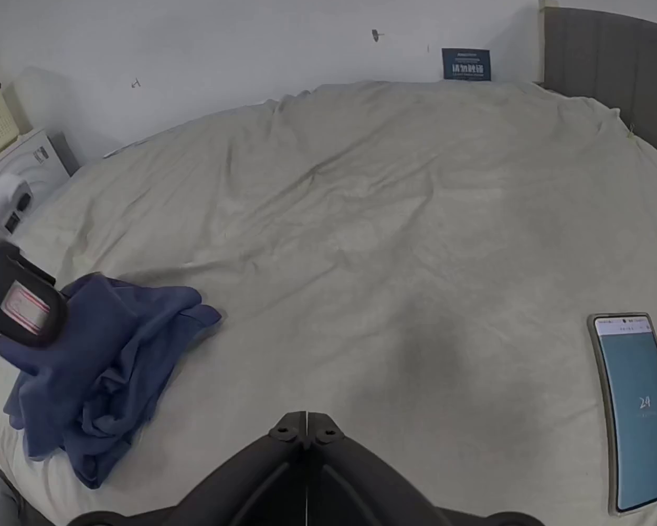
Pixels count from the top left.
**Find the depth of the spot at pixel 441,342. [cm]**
Roughly 21.3 cm from the viewpoint.

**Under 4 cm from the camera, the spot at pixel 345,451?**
no

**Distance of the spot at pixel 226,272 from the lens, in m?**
Around 0.308 m.

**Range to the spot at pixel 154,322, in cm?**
Roughly 22.8 cm.

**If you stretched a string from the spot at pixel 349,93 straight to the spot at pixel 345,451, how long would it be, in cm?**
About 88.5 cm, straight-line.

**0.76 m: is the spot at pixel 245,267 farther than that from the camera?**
no

